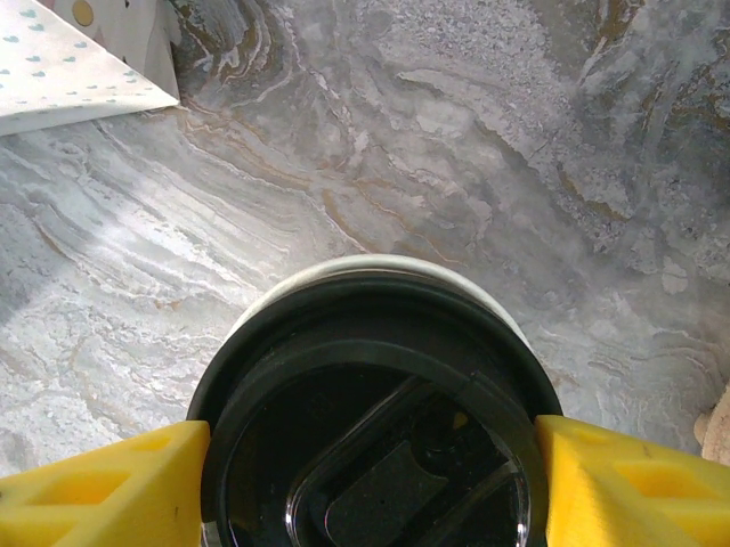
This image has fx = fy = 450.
The straight-line distance between the gripper tips and the black lid seen at x=376, y=422 is 0.7 centimeters.
